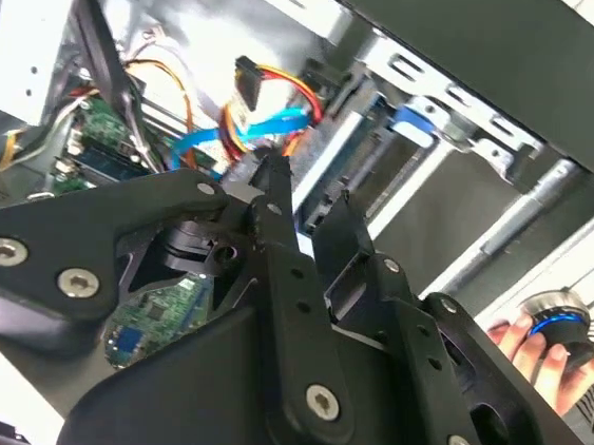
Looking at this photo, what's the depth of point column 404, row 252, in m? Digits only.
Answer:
0.288
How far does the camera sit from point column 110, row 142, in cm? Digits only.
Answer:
32.4
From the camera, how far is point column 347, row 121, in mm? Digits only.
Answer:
183
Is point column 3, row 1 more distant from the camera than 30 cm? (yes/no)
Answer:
no
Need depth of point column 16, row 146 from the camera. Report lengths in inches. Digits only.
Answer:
12.8
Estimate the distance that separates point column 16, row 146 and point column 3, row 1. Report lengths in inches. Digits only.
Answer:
8.6
